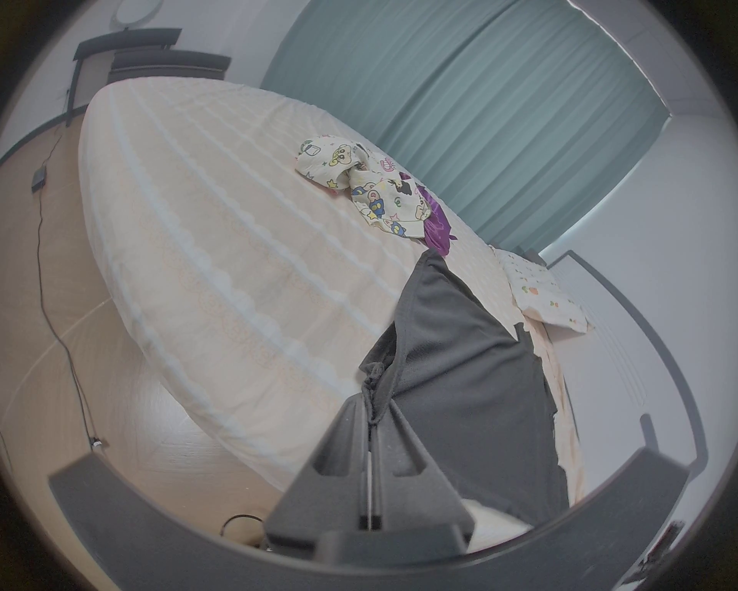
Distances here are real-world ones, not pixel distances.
Between the point at [197, 262] and the point at [492, 390], the distance is 386 mm.
Comparing the point at [232, 298] and the point at [492, 390], the more distant object is the point at [492, 390].
Along the camera's viewing axis, the point at [197, 262] is 138 mm out.
The camera is separated from the point at [239, 219] by 189 mm.
Measured from the camera, the farther of the point at [275, 429] and the point at [527, 196] is the point at [527, 196].
From the lens, the point at [305, 208] is about 271 mm away.
